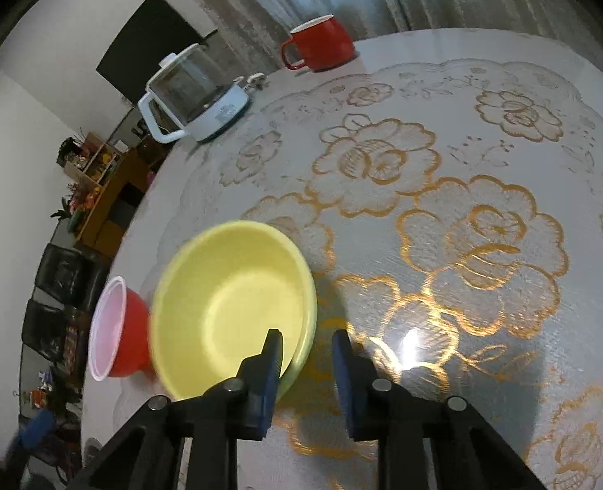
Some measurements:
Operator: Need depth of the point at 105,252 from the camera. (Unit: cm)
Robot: 198.9 cm
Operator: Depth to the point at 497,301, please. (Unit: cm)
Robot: 10.2 cm
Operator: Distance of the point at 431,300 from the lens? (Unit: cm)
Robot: 12.3 cm
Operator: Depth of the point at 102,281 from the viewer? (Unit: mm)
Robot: 1911 mm
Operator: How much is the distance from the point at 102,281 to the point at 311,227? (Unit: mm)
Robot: 2649 mm
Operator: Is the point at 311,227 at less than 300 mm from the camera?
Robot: yes
